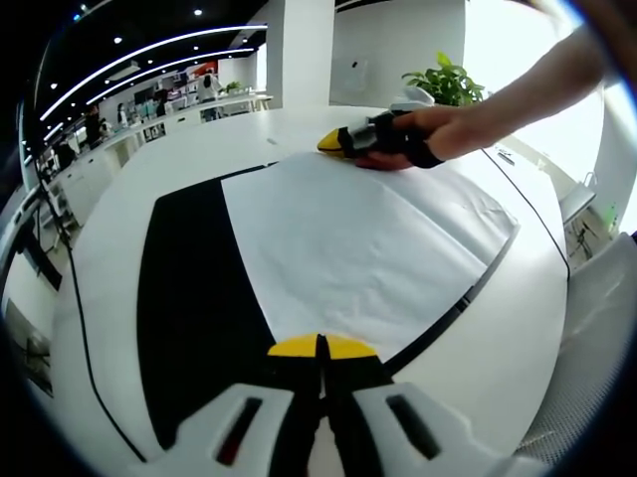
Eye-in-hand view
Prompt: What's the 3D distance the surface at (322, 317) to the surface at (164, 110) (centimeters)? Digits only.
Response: 363.4

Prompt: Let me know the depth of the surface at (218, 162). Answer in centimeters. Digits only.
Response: 33.3

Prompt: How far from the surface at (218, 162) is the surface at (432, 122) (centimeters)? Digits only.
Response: 34.9

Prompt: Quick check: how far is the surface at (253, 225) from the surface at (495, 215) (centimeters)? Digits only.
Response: 31.3

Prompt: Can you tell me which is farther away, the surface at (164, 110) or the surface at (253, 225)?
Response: surface at (164, 110)

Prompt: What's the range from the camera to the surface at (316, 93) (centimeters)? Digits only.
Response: 241.7

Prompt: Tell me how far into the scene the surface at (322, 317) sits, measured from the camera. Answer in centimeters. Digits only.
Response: 13.1

